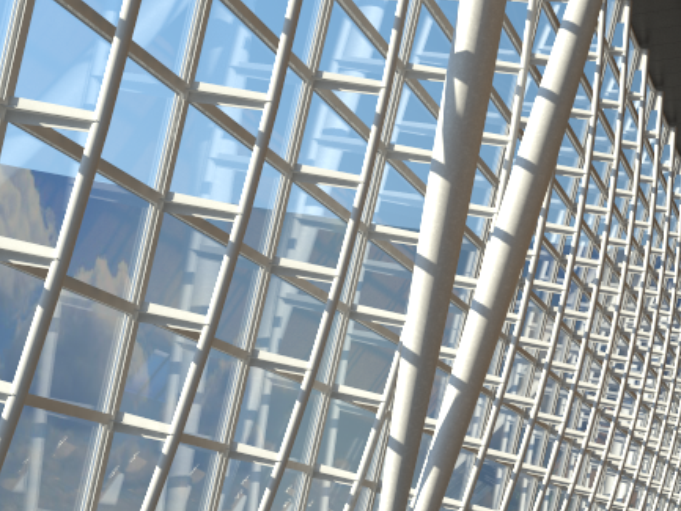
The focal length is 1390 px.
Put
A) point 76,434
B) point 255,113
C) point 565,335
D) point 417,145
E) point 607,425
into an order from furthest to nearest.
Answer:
1. point 607,425
2. point 565,335
3. point 417,145
4. point 255,113
5. point 76,434

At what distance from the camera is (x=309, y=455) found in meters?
18.8

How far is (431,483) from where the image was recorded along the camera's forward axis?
18802mm

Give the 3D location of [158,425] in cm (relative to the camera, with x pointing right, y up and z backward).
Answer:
(-180, -166, -1371)

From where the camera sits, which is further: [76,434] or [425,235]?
[425,235]

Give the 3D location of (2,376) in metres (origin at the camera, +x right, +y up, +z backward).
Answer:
(-2.93, -1.06, -12.26)

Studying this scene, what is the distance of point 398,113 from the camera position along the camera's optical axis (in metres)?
19.9

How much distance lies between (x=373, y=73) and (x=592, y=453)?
65.5 feet

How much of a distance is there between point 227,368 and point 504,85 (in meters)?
9.82

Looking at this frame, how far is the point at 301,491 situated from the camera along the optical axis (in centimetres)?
1872

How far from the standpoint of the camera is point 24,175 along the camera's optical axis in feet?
40.2

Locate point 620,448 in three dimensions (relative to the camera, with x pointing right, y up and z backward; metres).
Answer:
(8.31, -5.64, -40.62)

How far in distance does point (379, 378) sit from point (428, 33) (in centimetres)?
493

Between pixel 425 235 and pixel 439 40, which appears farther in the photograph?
pixel 439 40

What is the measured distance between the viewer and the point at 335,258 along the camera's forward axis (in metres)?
18.6

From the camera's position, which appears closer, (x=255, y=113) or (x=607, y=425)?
(x=255, y=113)

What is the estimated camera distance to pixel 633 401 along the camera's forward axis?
41082 millimetres

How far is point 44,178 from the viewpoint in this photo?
493 inches

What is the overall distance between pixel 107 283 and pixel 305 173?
383cm

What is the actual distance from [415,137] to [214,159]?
5.98 metres

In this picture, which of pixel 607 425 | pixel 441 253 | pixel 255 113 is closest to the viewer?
pixel 255 113

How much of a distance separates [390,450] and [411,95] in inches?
214

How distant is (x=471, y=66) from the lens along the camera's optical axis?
17.1 metres
